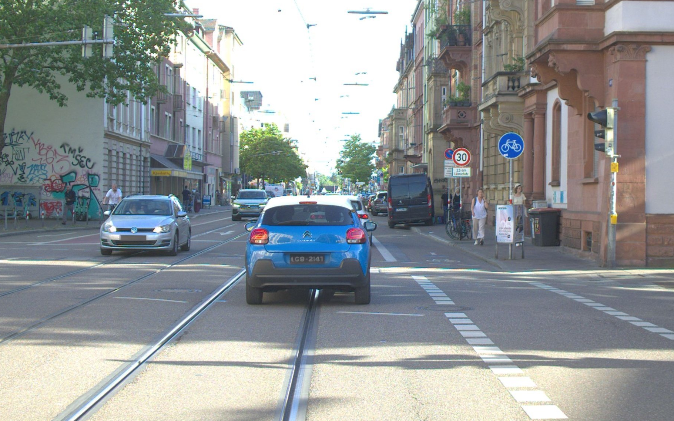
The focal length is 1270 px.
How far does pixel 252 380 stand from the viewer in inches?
412

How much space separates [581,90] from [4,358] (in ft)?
70.1

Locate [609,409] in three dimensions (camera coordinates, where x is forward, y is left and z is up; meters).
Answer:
(8.92, -1.91, -1.39)

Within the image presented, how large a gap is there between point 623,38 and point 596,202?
4.84 metres

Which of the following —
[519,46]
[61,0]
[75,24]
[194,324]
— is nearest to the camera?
[194,324]

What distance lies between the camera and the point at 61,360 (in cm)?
1120

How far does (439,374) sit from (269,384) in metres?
1.47

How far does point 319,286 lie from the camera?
16.3 meters

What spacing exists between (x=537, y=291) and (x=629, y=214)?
681cm

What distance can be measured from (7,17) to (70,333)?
39.7 meters

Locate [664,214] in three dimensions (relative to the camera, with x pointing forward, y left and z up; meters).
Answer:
(26.46, -6.83, -0.09)

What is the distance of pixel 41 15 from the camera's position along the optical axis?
170 feet

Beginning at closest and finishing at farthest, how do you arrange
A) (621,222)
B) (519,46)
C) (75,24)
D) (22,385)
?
(22,385) → (621,222) → (519,46) → (75,24)

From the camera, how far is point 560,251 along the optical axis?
31914mm

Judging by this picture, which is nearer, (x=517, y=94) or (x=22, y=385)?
(x=22, y=385)

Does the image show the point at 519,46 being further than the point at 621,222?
Yes

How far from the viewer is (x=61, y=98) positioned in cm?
6232

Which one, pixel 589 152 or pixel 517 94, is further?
pixel 517 94

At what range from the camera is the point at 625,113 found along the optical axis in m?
25.7

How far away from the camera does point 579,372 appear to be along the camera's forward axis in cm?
1071

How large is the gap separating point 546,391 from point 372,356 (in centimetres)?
252

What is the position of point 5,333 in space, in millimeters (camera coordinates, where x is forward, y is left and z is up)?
(13461, 3516, -1291)

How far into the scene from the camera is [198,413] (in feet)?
28.9
